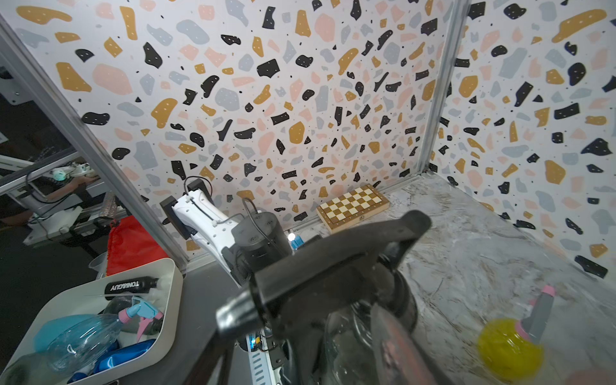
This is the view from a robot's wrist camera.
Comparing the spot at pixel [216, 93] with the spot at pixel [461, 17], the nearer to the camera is the spot at pixel [216, 93].
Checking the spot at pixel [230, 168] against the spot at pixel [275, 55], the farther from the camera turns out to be the spot at pixel [230, 168].
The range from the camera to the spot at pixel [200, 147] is 58.7 cm.
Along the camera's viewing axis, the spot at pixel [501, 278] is 56.7 cm out.
